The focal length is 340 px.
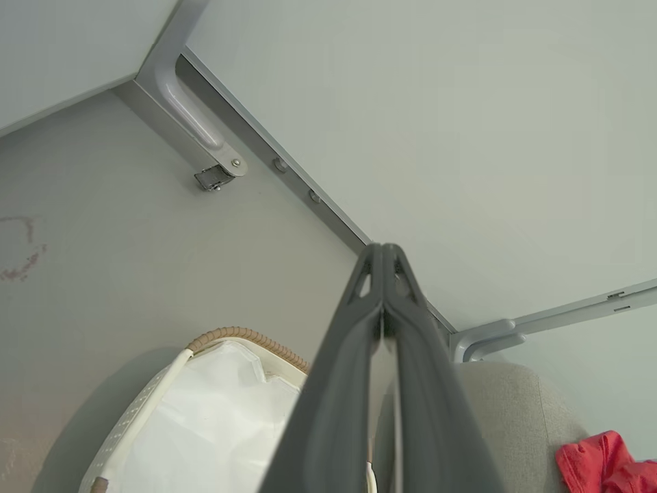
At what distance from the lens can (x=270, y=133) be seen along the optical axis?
2.192 feet

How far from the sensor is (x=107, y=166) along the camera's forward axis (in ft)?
1.703

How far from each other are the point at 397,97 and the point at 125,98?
1.467 ft

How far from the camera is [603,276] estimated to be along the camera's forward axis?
65.3cm

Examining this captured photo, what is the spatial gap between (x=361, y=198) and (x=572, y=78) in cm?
42.1

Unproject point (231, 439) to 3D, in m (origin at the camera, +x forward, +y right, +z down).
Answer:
(0.447, -0.122, 0.246)

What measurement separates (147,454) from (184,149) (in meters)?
0.455

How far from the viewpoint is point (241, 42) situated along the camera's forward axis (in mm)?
566

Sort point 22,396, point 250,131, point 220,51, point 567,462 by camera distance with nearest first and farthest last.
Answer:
point 22,396
point 567,462
point 220,51
point 250,131

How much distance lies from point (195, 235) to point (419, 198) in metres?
0.419

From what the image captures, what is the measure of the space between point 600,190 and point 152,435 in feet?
2.492

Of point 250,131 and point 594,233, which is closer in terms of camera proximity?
point 594,233

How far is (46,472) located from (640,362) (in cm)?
120.3

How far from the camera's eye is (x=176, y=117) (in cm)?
53.9

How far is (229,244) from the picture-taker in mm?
611

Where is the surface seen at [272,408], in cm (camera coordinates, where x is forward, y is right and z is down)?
(47.6, -7.5, 22.2)

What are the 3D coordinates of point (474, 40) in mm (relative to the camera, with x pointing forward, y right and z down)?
(454, 214, -304)

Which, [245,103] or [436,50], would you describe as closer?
[436,50]

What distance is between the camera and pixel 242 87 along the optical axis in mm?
620

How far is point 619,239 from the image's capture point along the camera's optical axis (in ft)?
1.927

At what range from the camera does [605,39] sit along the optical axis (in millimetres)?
397

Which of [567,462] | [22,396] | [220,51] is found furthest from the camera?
[220,51]

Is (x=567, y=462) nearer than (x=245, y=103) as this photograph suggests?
Yes
